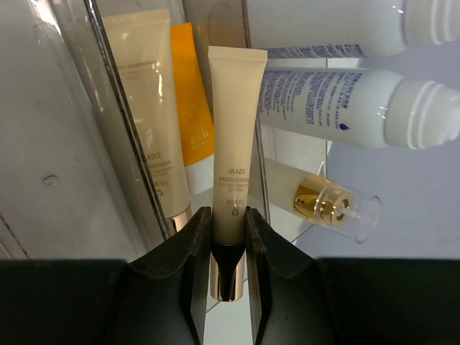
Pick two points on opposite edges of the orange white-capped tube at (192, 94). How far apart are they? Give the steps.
True span ≈ 11.7 cm
Edges: (184, 23), (204, 191)
Span in the image = √((204 - 184)² + (191 - 23)²) = 169 px
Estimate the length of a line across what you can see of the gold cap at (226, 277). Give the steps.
True span ≈ 2.5 cm
Edges: (226, 301), (228, 246)
Span in the image = √((228 - 226)² + (301 - 246)²) = 55 px
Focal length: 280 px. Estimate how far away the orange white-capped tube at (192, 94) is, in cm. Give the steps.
Distance from the camera = focal length · true span / span in the image = 280 · 11.7 / 169 = 19.4 cm
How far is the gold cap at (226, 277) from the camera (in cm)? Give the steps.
Distance from the camera = focal length · true span / span in the image = 280 · 2.5 / 55 = 12.7 cm
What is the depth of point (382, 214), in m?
0.363
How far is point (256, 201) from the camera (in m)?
0.216
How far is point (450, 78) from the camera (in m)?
0.333
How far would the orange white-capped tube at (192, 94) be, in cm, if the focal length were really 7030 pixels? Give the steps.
Distance from the camera = focal length · true span / span in the image = 7030 · 11.7 / 169 = 486.7 cm
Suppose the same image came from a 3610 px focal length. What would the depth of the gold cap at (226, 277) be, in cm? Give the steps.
Distance from the camera = focal length · true span / span in the image = 3610 · 2.5 / 55 = 164.1 cm
